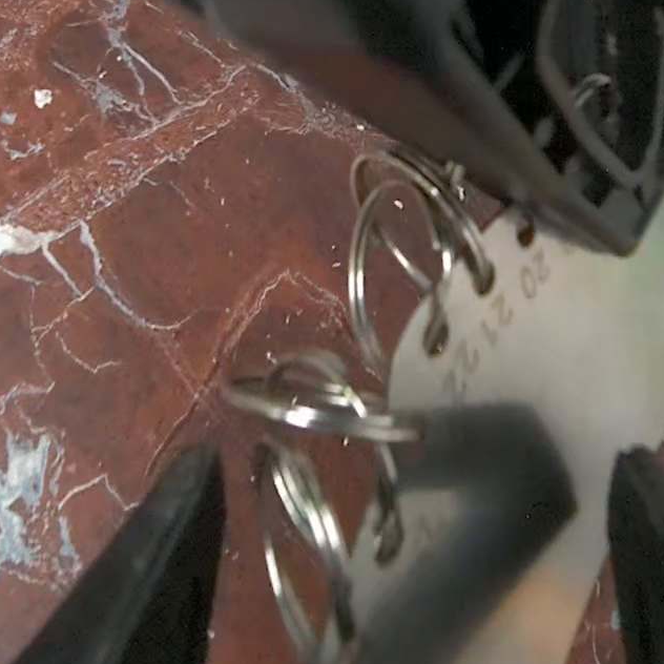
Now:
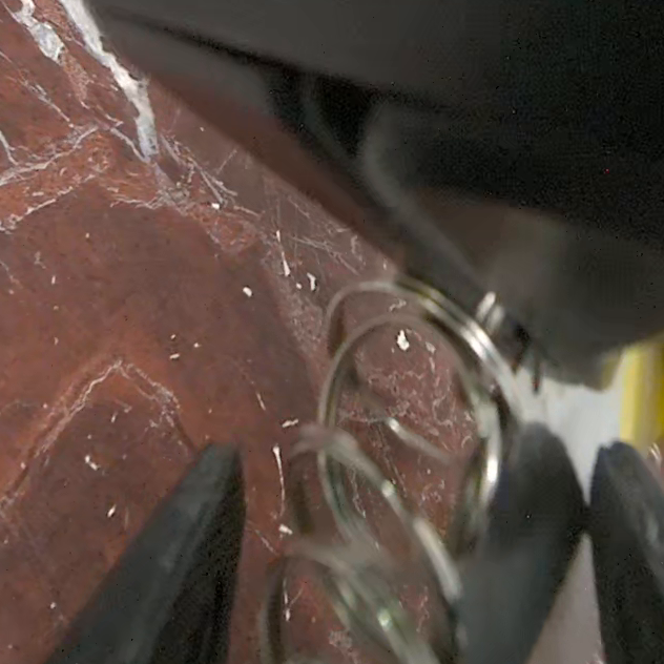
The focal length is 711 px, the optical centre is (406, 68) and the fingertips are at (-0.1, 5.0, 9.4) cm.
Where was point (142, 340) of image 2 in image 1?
[305, 251]
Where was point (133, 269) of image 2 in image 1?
[291, 189]
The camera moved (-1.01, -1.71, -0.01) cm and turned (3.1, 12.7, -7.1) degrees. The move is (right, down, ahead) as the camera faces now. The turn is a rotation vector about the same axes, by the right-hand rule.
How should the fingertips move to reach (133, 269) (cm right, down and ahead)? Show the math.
Same point in image 1: (291, 189)
Lens distortion: small, but non-square pixels can throw off triangulation
Depth by eye ≈ 23.0 cm
Right of the camera ≈ -8.8 cm
Down from the camera ≈ 6.1 cm
Offset = (right, down, depth) - fingertips = (-8.8, 6.1, 23.0) - (-0.1, 5.0, 9.4) = (-8.7, 1.1, 13.6) cm
Would the fingertips close on that exact spot? no
